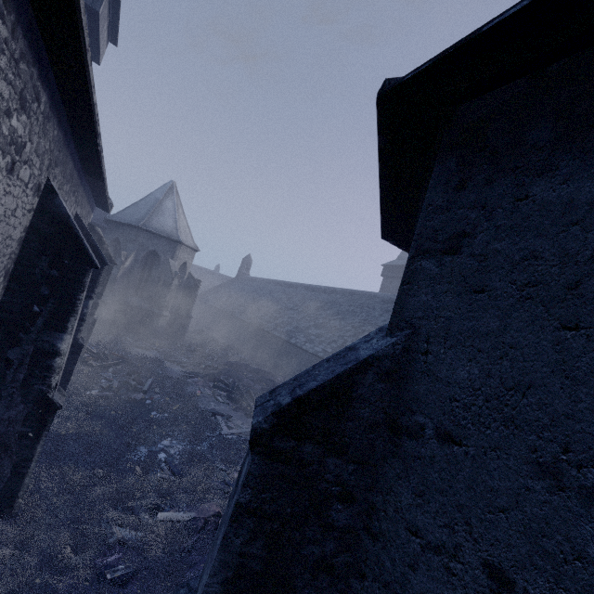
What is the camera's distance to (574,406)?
161cm

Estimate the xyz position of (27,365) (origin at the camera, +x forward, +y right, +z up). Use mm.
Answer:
(4863, -4415, -1117)

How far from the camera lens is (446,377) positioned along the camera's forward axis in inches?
87.0

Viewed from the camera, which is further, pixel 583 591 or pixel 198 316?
pixel 198 316

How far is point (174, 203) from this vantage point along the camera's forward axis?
22.7 metres

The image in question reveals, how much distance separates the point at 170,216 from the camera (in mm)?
22031

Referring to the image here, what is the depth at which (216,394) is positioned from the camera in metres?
14.4

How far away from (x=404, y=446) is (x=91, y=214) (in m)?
14.1

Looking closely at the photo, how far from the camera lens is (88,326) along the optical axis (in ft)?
43.1

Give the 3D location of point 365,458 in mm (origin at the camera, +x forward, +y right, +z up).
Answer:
(2441, 561, -1324)

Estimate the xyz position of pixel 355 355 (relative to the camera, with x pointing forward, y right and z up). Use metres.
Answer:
(2.64, 0.52, -0.52)

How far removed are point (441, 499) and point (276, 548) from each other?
132 centimetres

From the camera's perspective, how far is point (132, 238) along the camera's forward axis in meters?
20.1

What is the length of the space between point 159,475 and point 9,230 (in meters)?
6.36

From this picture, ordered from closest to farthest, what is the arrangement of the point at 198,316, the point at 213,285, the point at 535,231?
the point at 535,231 → the point at 198,316 → the point at 213,285

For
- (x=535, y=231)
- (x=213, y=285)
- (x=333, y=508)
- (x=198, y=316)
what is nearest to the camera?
(x=535, y=231)

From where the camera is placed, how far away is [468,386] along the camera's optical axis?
6.81 ft

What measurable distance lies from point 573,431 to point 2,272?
6.35m

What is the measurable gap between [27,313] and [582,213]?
6846 mm

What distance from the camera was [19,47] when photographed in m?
2.67

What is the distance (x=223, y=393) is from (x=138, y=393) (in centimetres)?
424

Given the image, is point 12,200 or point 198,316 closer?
point 12,200
